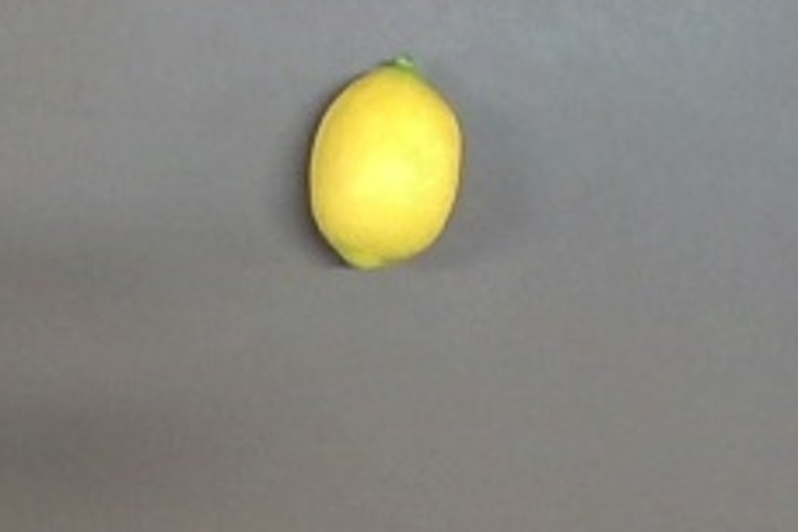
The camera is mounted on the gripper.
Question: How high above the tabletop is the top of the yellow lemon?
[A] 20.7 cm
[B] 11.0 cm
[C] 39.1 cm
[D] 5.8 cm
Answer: D

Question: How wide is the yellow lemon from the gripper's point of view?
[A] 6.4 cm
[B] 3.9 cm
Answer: A

